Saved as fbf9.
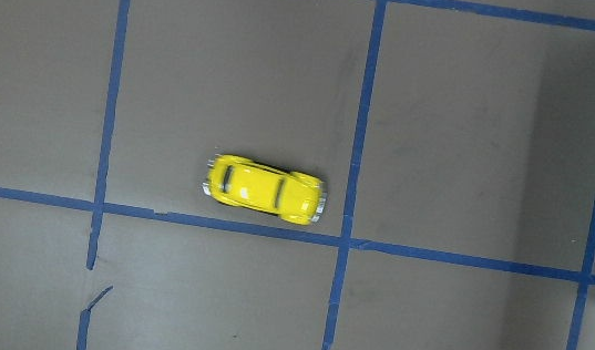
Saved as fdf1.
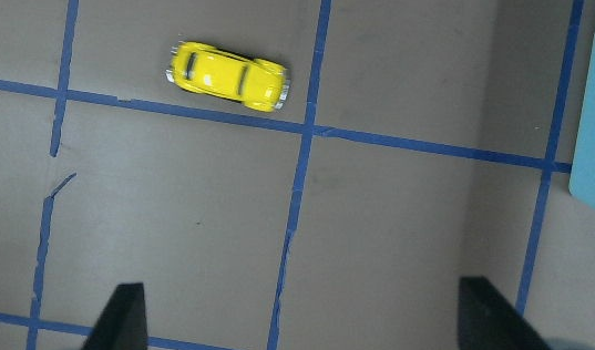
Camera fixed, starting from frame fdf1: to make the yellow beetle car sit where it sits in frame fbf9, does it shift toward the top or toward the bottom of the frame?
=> Toward the bottom.
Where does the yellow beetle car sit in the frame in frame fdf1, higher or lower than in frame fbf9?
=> Higher.
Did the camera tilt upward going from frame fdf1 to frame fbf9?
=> Yes.
